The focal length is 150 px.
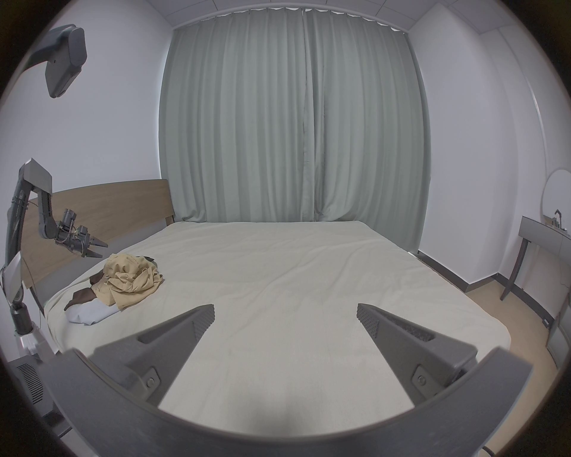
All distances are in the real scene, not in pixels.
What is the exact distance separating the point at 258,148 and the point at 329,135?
0.658 metres

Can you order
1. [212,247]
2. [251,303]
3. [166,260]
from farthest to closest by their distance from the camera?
[212,247] > [166,260] > [251,303]

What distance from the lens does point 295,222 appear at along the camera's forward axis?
1439 mm

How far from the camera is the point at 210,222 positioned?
1.515 metres

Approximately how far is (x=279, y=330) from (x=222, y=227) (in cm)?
112.2

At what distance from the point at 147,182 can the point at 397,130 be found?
7.912 ft

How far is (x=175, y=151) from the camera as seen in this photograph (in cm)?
123.2

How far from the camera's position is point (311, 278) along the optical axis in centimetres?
59.8

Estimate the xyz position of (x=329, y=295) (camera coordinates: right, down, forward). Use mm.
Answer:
(152, 230, 496)

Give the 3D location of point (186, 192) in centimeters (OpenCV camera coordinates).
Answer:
(-100.6, -36.5, 138.3)

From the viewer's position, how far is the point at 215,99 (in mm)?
1132

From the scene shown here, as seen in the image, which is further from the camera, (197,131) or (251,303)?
(197,131)

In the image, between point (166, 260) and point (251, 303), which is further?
point (166, 260)

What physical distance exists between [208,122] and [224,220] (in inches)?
38.85

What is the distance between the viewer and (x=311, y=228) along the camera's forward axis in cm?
123.8

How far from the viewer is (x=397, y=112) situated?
3.552 ft

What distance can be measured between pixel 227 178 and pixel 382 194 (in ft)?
5.035

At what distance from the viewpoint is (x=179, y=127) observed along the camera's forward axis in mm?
1169

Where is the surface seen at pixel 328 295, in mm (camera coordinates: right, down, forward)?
(148, 228, 496)

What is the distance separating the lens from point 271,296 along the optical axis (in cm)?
50.2

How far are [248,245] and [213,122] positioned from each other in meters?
1.239

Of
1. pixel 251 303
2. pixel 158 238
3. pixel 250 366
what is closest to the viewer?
pixel 250 366

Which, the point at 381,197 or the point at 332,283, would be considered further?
the point at 381,197
